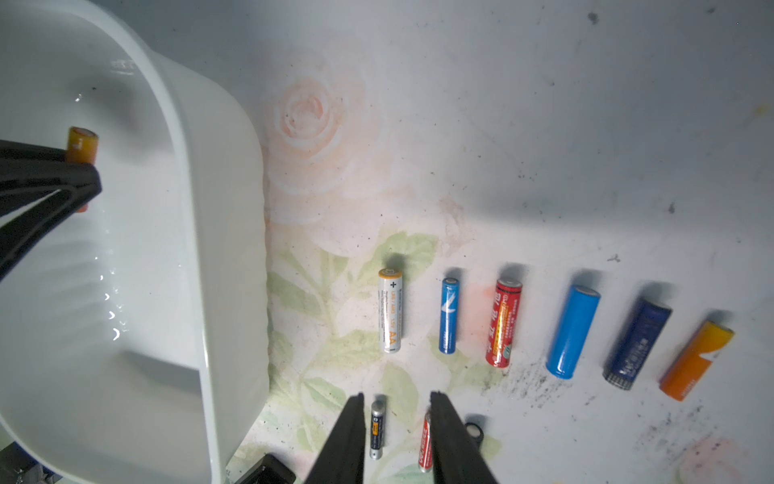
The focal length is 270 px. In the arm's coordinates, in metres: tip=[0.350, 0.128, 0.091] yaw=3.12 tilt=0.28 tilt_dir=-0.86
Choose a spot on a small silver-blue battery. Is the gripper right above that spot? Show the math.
Small silver-blue battery: pixel (450, 289)
Where the gripper would land: (415, 302)
Gap right in the image ≈ 0.021 m
Gap up in the image ≈ 0.012 m
Image right, in the arm's axes = (cos(yaw), sin(yaw)) = (cos(3.12), sin(3.12)) = (-1.000, 0.022)
Image up, in the arm's axes = (-sin(yaw), cos(yaw)) = (-0.022, -1.000)
Move = gap right × image right + gap up × image up = 0.021 × (-1.000, 0.022) + 0.012 × (-0.022, -1.000) = (-0.021, -0.012) m
Goal = tip + move = (0.350, 0.128) + (-0.021, -0.012) = (0.329, 0.116) m
Length of the move = √((-0.021)² + (-0.012)²) = 0.024 m
Lined up (within 0.02 m)? 0.024 ≥ 0.02, so no
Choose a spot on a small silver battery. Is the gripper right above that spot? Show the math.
Small silver battery: pixel (391, 278)
Where the gripper would land: (415, 302)
Gap right in the image ≈ -0.012 m
Gap up in the image ≈ 0.018 m
Image right, in the arm's axes = (cos(yaw), sin(yaw)) = (cos(3.12), sin(3.12)) = (-1.000, 0.022)
Image up, in the arm's axes = (-sin(yaw), cos(yaw)) = (-0.022, -1.000)
Move = gap right × image right + gap up × image up = -0.012 × (-1.000, 0.022) + 0.018 × (-0.022, -1.000) = (0.012, -0.018) m
Goal = tip + move = (0.350, 0.128) + (0.012, -0.018) = (0.362, 0.110) m
Length of the move = √(0.012² + (-0.018)²) = 0.022 m
Lined up (within 0.02 m)? 0.022 ≥ 0.02, so no
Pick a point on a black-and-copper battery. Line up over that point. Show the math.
Black-and-copper battery: pixel (377, 407)
Where the gripper would land: (415, 302)
Gap right in the image ≈ -0.024 m
Gap up in the image ≈ -0.078 m
Image right, in the arm's axes = (cos(yaw), sin(yaw)) = (cos(3.12), sin(3.12)) = (-1.000, 0.022)
Image up, in the arm's axes = (-sin(yaw), cos(yaw)) = (-0.022, -1.000)
Move = gap right × image right + gap up × image up = -0.024 × (-1.000, 0.022) + (-0.078) × (-0.022, -1.000) = (0.026, 0.077) m
Goal = tip + move = (0.350, 0.128) + (0.026, 0.077) = (0.376, 0.205) m
Length of the move = √(0.026² + 0.077²) = 0.081 m
Already lined up (within 0.02 m)? 0.081 ≥ 0.02, so no
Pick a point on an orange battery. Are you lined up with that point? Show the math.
Orange battery: pixel (702, 358)
Where the gripper would land: (415, 302)
Gap right in the image ≈ 0.151 m
Gap up in the image ≈ -0.013 m
Image right, in the arm's axes = (cos(yaw), sin(yaw)) = (cos(3.12), sin(3.12)) = (-1.000, 0.022)
Image up, in the arm's axes = (-sin(yaw), cos(yaw)) = (-0.022, -1.000)
Move = gap right × image right + gap up × image up = 0.151 × (-1.000, 0.022) + (-0.013) × (-0.022, -1.000) = (-0.151, 0.016) m
Goal = tip + move = (0.350, 0.128) + (-0.151, 0.016) = (0.199, 0.144) m
Length of the move = √((-0.151)² + 0.016²) = 0.152 m
Lined up (within 0.02 m)? 0.152 ≥ 0.02, so no
